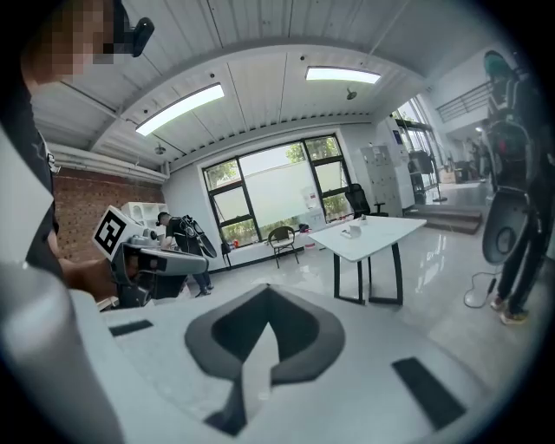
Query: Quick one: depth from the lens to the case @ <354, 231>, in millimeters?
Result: 876 mm.
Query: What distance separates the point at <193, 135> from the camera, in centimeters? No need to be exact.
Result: 202 cm.
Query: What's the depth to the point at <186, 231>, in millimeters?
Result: 1816 mm.
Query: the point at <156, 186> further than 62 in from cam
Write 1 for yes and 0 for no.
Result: 1
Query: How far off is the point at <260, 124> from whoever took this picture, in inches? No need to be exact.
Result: 95 in.
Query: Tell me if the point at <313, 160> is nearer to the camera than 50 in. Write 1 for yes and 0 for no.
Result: 0
